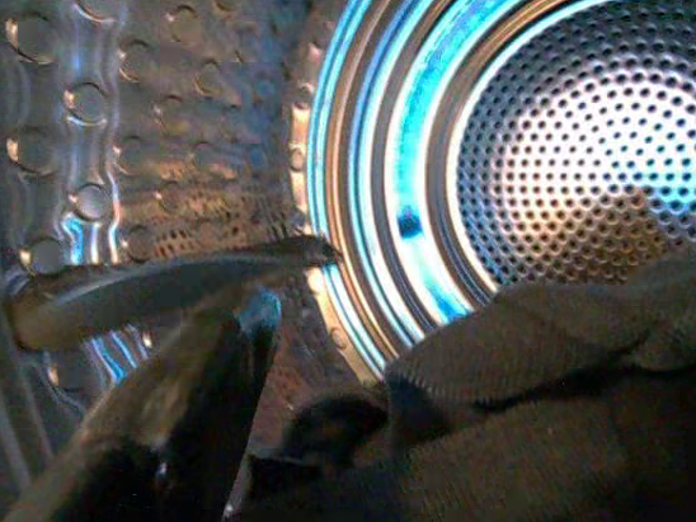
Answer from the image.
d(the surface at (144, 235), the surface at (111, 215)) - 2.9 cm
camera depth of the surface at (111, 215) - 31.9 cm
closer: the surface at (144, 235) or the surface at (428, 214) - the surface at (144, 235)
front-most of the surface at (479, 511), the surface at (208, 106) - the surface at (479, 511)
farther one between the surface at (249, 419) and the surface at (104, 149) - the surface at (104, 149)
Distance (the surface at (208, 106), the surface at (249, 419)) - 35.9 cm
